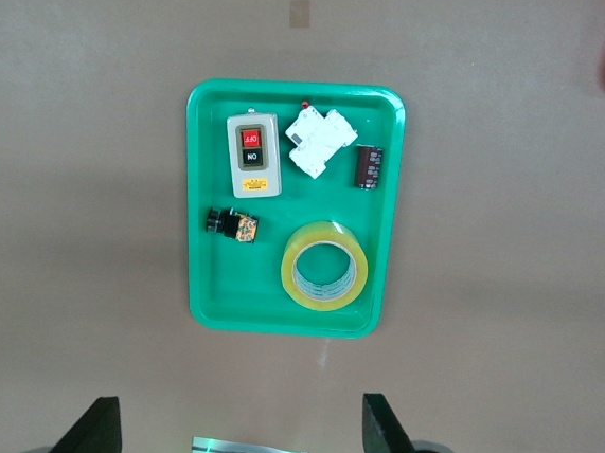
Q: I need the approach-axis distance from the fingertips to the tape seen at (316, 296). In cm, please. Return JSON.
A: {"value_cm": 38.2}
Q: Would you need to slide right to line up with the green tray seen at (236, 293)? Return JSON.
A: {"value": false}
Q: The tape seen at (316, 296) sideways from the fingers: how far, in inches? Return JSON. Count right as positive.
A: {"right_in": 2.8}
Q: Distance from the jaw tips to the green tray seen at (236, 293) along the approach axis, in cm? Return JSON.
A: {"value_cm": 43.1}
